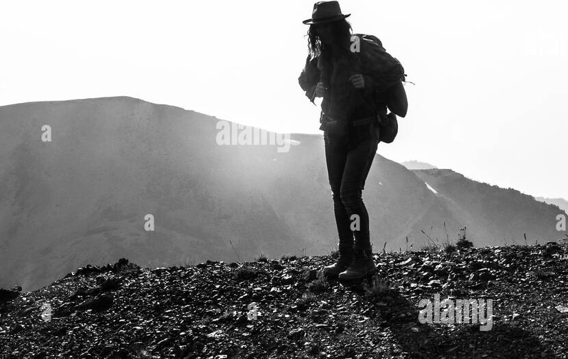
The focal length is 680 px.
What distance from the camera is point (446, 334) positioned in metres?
5.79

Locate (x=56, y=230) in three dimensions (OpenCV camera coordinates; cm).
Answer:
(-2007, 454, 5896)

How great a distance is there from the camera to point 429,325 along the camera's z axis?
6.04 meters

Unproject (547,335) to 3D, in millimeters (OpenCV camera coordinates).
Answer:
(2094, 1241, 5525)

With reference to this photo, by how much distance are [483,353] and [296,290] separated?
2.55 meters

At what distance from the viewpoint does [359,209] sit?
285 inches

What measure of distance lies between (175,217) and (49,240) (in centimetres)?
1100

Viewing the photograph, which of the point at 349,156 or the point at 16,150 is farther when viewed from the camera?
the point at 16,150

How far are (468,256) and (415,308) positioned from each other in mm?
1864

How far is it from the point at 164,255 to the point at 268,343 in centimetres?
4878

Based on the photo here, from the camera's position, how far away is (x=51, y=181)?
64.6 metres

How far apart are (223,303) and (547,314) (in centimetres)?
329

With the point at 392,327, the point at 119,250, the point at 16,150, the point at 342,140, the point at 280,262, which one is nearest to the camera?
the point at 392,327

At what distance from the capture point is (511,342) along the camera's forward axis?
5.49 metres

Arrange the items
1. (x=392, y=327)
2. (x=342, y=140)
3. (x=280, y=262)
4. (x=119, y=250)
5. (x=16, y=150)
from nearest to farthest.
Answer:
1. (x=392, y=327)
2. (x=342, y=140)
3. (x=280, y=262)
4. (x=119, y=250)
5. (x=16, y=150)

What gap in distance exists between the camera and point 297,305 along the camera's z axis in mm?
6973

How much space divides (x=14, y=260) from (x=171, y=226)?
1329 centimetres

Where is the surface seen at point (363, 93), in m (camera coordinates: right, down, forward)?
(0.83, -0.90, 7.16)

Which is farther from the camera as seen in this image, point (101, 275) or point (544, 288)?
point (101, 275)

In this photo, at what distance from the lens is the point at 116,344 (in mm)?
6589

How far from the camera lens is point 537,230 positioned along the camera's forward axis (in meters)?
70.9

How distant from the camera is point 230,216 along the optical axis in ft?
201

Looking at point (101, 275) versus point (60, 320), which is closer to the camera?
point (60, 320)
